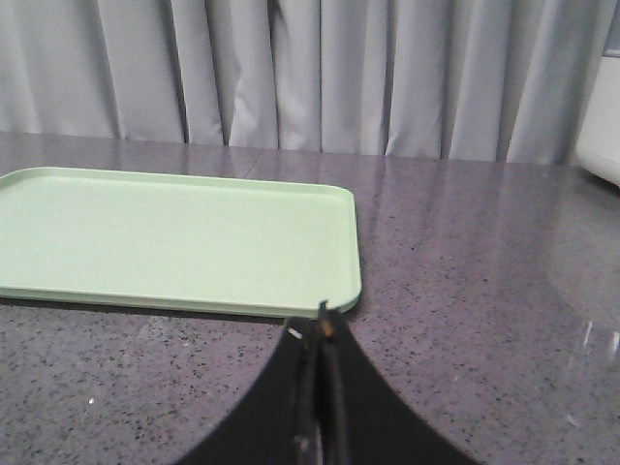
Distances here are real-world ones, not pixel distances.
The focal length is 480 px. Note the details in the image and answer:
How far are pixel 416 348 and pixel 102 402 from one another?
17.2cm

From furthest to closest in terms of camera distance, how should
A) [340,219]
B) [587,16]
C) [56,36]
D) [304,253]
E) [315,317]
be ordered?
1. [56,36]
2. [587,16]
3. [340,219]
4. [304,253]
5. [315,317]

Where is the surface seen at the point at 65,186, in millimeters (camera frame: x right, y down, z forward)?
(-263, -38, 524)

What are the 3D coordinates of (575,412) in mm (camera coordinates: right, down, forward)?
(135, 96, 241)

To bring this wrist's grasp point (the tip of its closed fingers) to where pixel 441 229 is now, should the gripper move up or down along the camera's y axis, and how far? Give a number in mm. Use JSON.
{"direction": "up", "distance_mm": 24}

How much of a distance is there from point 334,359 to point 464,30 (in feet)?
2.236

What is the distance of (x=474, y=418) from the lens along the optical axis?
9.21 inches

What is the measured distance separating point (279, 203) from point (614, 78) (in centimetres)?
43.1

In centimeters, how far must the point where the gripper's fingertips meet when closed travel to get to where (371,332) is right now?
18.8

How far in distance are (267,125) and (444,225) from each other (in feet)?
1.204

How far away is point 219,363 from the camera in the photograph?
0.264 m

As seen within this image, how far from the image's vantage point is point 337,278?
356 millimetres

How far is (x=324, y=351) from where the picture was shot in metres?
0.093

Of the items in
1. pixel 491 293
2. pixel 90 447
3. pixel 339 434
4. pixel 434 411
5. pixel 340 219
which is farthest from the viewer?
pixel 340 219

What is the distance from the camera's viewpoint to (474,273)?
378mm

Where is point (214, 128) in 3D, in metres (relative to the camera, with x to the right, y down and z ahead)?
(-0.146, -0.147, 0.754)

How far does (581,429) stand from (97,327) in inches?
10.55

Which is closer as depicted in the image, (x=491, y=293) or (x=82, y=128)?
(x=491, y=293)

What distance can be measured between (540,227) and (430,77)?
0.304 metres

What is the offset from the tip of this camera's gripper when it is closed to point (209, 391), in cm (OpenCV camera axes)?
(-5.2, 5.5, 12.7)

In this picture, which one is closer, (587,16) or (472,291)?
(472,291)

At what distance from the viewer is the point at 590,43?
66.4 cm

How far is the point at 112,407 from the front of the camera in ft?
0.759

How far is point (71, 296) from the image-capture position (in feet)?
0.996

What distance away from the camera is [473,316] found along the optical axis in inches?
12.59

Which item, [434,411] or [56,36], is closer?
[434,411]

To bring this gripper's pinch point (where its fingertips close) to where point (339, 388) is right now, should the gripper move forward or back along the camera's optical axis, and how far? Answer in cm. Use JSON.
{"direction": "back", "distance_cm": 3.6}
